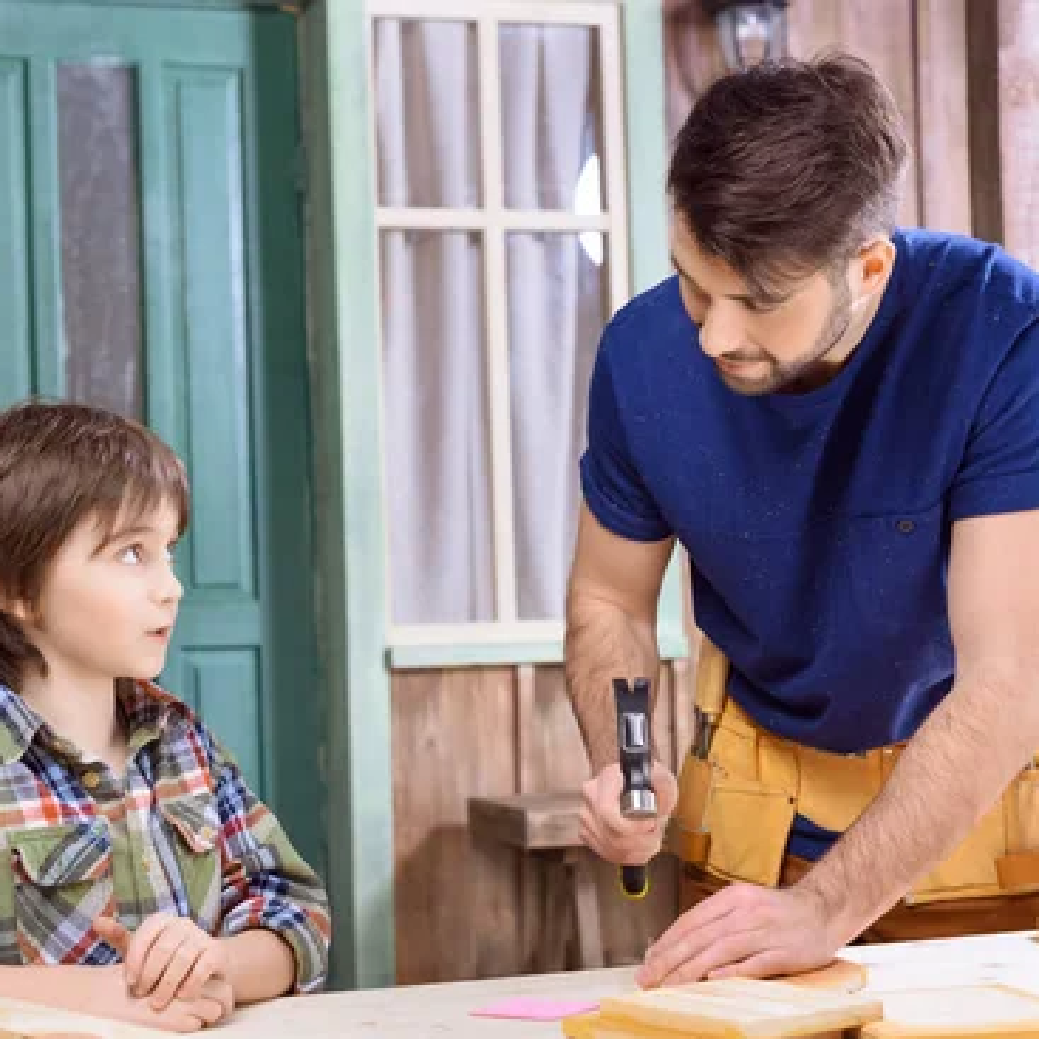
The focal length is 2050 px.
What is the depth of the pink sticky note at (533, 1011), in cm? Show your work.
Endpoints: (471, 1015), (595, 1004)
Real size ≈ 10.7 cm
Apparent size = √((595 − 471)² + (1015 − 1004)²) = 124 px
Distance from the camera = focal length × real size ÷ apparent size = 2050 × 10.7 ÷ 124 = 176.9 cm
